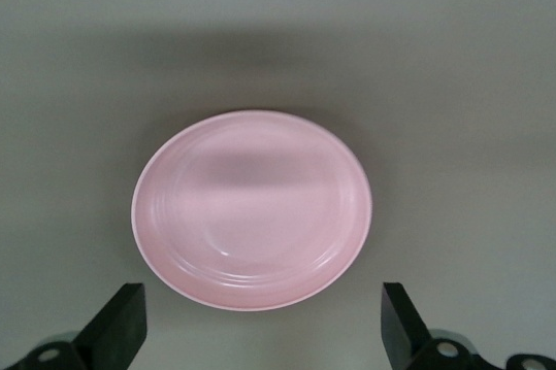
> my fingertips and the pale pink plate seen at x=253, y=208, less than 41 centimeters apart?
yes
